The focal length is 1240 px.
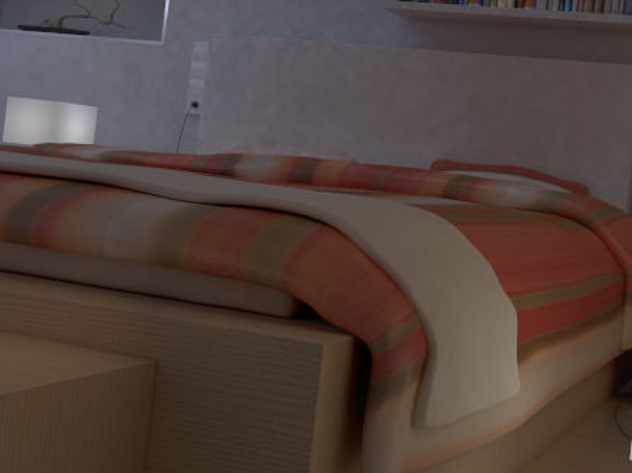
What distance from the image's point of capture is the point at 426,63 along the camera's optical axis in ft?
14.5

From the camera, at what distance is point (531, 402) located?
2.14 meters

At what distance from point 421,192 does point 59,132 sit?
1.71 meters

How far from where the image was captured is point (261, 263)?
155cm

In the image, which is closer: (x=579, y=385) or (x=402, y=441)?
(x=402, y=441)

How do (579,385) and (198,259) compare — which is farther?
(579,385)

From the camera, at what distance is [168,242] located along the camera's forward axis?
1.59 m

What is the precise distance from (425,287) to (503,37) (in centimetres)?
294

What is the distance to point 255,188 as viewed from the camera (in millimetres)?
1984

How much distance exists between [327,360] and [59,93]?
3.92 metres

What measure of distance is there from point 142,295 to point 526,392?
0.74 meters

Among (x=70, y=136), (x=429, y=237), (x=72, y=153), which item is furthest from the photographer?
(x=70, y=136)

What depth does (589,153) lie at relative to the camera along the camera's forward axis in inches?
165

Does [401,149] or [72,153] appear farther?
[401,149]

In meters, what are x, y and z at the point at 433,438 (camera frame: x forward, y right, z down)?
(1.68, 0.16, 0.27)

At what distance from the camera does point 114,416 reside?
143cm

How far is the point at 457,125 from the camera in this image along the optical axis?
4.37 meters

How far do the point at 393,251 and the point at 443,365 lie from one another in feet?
0.53

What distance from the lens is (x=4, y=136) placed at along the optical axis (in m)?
4.59

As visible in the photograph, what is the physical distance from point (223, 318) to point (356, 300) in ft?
0.54

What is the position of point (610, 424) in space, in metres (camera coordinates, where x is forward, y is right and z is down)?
(3.04, 0.71, 0.45)

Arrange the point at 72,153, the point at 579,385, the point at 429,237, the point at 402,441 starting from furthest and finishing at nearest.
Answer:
1. the point at 72,153
2. the point at 579,385
3. the point at 429,237
4. the point at 402,441

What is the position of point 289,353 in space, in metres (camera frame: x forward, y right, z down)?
(1.43, -0.03, 0.13)
